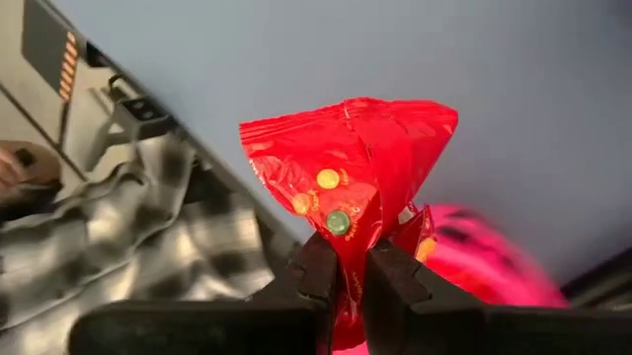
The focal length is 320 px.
the spot at pixel 150,150 range from camera:
403mm
distance from camera to the spot at pixel 572,80:
209mm
which farther the spot at pixel 290,39 or the spot at pixel 489,31:
The spot at pixel 290,39
viewer distance to the spot at pixel 64,17:
431mm
3D dist the spot at pixel 570,150 to the spot at pixel 150,150:
430mm
